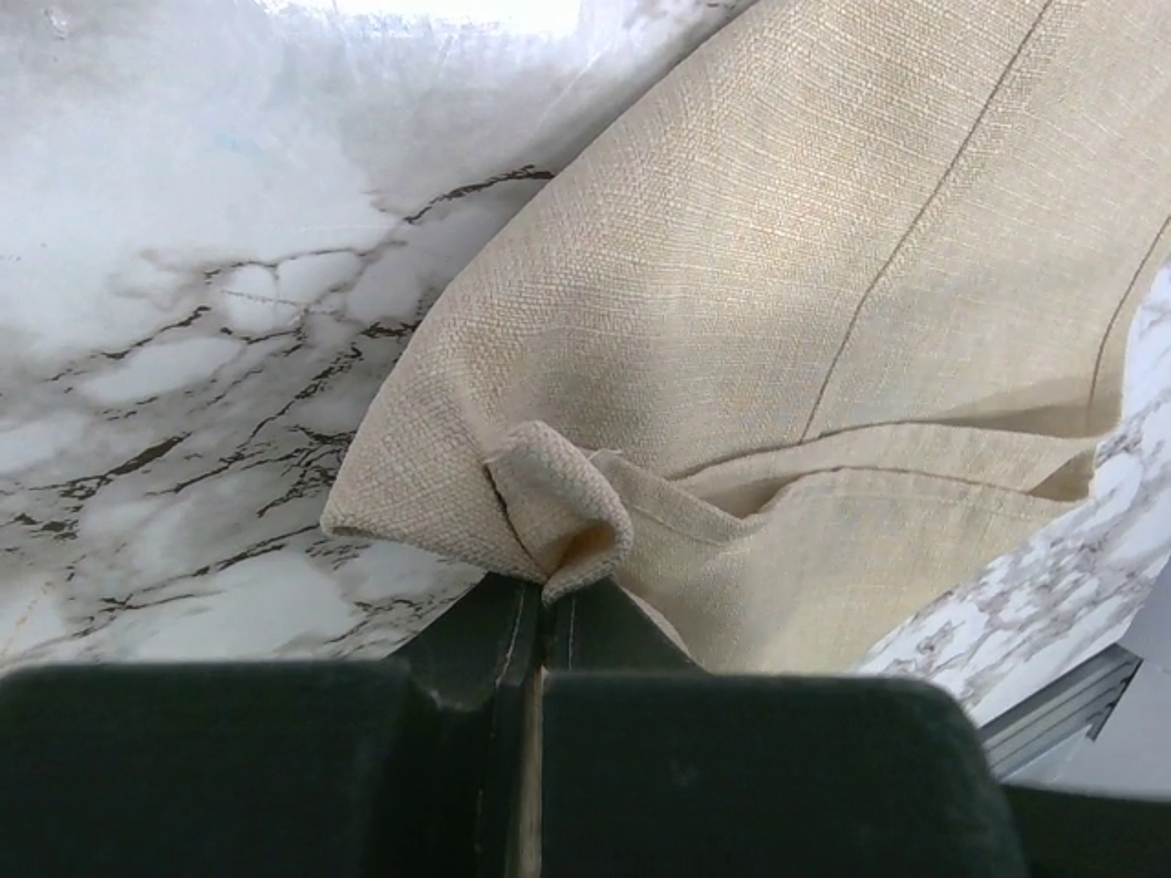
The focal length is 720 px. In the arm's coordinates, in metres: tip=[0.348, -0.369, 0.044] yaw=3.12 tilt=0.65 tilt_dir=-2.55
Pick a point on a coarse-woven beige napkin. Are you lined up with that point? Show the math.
Coarse-woven beige napkin: at (782, 364)
Going straight down, the gripper lands at: (514, 490)
Error right in the picture ≈ 0.076 m
Error up in the picture ≈ 0.016 m
Picture right, in the arm's axes = (cos(yaw), sin(yaw)) = (cos(3.12), sin(3.12)) = (-1.000, 0.022)
Picture up, in the arm's axes = (-sin(yaw), cos(yaw)) = (-0.022, -1.000)
Move = error right · picture right + error up · picture up = 0.076 · (-1.000, 0.022) + 0.016 · (-0.022, -1.000) = (-0.076, -0.014) m
Target = tip + move = (0.348, -0.369) + (-0.076, -0.014) = (0.272, -0.383) m
Length of the move = √((-0.076)² + (-0.014)²) = 0.077 m
Lined up (within 0.02 m)? 0.077 ≥ 0.02, so no
